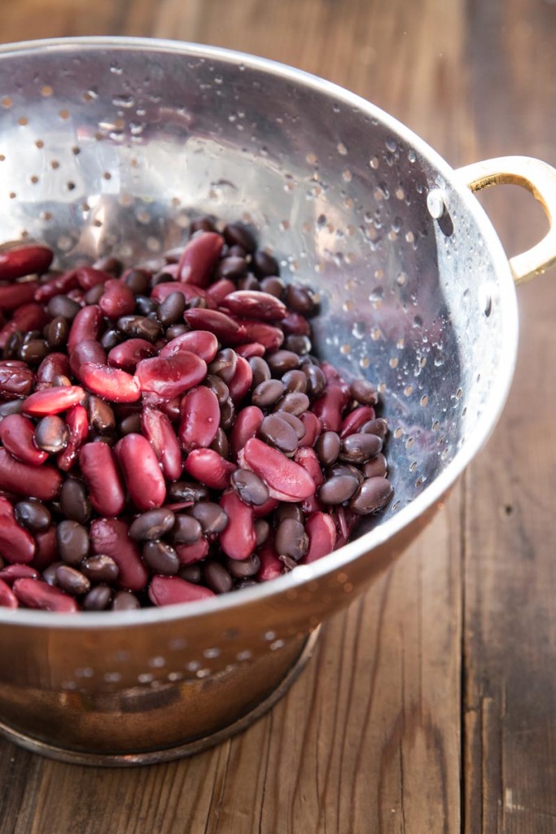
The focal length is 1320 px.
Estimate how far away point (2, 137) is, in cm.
33.2
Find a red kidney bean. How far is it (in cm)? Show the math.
Position in the image: (119, 551)
Edge pixels: (98, 519), (142, 588)
Size in the image = sqrt((142 - 98)^2 + (588 - 519)^2) = 82 px
Physical size: about 1.7 cm
Distance = focal length * physical size / size in the image = 1320 * 1.7 / 82 = 27.4 cm
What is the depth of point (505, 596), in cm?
34.4
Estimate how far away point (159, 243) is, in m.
0.36
